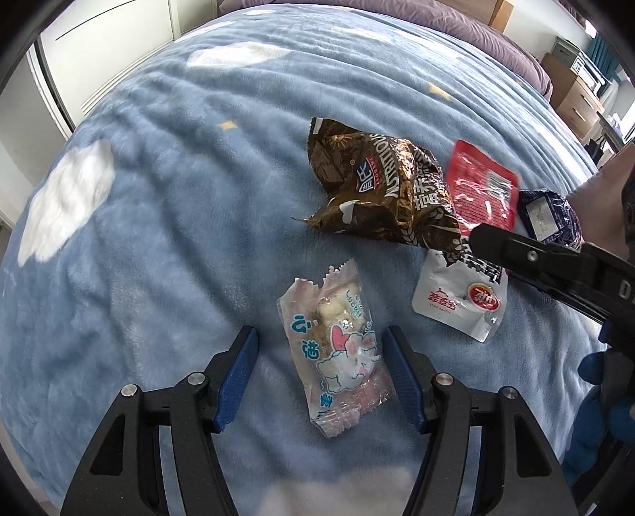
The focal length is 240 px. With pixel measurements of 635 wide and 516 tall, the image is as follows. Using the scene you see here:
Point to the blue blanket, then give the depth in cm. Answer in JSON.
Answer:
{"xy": [159, 258], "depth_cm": 11.2}

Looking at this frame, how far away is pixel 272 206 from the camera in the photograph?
12.3 centimetres

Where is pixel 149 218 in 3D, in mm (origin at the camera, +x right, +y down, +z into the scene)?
(-104, -31, 121)

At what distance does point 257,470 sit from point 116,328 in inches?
4.12

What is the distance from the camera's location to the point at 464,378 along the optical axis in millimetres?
104

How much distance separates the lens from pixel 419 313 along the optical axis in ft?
0.374

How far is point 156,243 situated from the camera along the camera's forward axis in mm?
115

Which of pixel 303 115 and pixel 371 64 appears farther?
pixel 371 64

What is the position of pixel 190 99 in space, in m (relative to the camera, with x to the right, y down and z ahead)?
(-0.118, -0.155, 0.161)

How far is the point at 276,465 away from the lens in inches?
3.24

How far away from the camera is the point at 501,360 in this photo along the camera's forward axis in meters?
0.108

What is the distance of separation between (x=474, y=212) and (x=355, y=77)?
0.169m

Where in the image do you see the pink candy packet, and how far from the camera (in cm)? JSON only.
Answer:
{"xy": [337, 357], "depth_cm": 9.1}

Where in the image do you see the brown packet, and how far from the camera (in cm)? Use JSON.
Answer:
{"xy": [381, 186], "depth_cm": 10.4}

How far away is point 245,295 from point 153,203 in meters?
0.090

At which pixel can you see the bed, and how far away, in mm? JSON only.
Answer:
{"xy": [159, 198], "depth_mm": 126}

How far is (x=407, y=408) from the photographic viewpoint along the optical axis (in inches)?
2.90

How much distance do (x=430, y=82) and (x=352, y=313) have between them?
0.283m

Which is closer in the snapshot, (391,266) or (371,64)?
(391,266)

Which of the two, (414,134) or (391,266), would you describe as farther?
(414,134)

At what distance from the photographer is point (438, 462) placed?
0.131ft
